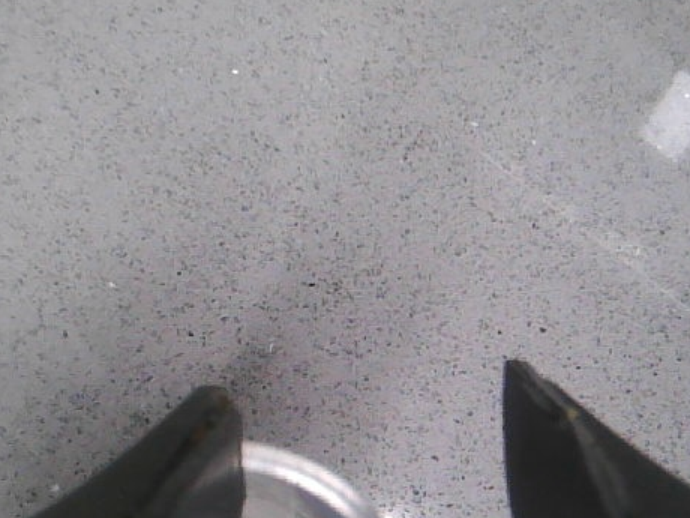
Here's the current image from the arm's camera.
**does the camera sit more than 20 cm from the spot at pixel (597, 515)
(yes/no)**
no

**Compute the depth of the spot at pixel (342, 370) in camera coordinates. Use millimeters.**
342 mm or so.

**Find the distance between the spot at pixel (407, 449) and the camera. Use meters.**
The spot at pixel (407, 449) sits about 0.334 m away.

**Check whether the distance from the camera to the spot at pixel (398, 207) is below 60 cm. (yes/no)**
yes

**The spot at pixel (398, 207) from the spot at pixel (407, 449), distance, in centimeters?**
Close to 12.0 cm.

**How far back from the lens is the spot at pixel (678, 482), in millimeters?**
It's roughly 81 mm from the lens.

